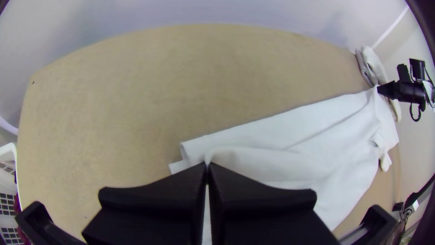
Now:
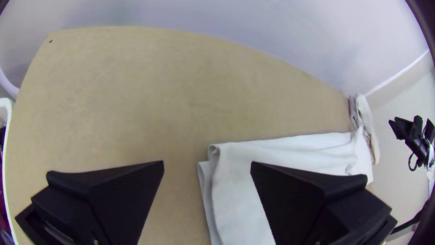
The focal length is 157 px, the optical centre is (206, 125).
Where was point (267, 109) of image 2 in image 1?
[255, 84]
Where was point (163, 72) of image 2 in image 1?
[131, 78]
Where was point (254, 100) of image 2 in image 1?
[237, 77]
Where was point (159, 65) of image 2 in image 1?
[126, 72]
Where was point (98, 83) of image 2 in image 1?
[76, 107]
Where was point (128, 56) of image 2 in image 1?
[97, 73]
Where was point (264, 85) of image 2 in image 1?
[248, 58]
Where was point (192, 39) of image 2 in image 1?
[158, 35]
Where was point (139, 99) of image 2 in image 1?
[111, 111]
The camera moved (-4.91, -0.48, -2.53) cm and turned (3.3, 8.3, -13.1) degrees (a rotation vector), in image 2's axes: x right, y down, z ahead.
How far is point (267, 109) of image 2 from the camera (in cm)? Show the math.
In image 1: (255, 84)
Lens distortion: small
Without the rotation = (255, 84) rotated by (-3.3, -8.3, 13.1) degrees = (237, 104)
Parallax in x = 237 - 267 = -30 px
Pixels from centre = 237 - 206 = 31 px
Depth = (focal length * move right - pixels from centre * move ahead) / parallax = (157 * (-4.91) - 31 * (-2.53)) / (-30) = (-770.87 - (-78.43)) / (-30) = -692.44 / (-30) = 23.1 cm
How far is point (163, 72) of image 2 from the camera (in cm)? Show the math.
In image 1: (131, 78)
Lens distortion: too large to triangulate
Estimated depth ~ 18.9 cm
